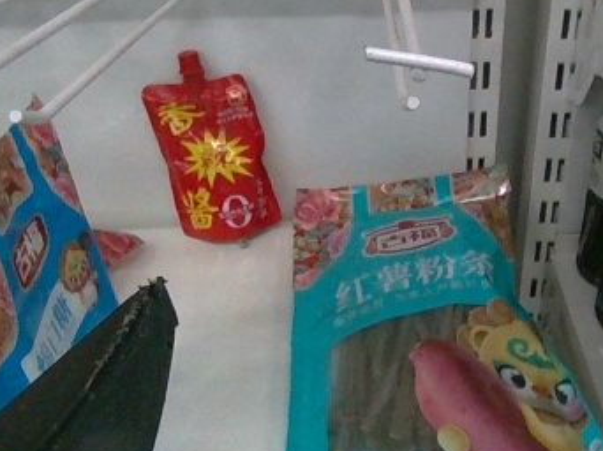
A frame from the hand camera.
If the end effector travels 420 mm straight along where it's pointed, does it stop short of the teal packet located at (432,384)? No
What's the end-effector-frame vertical offset between the gripper's line and the teal packet located at (432,384)? In mm, please. 278 mm down
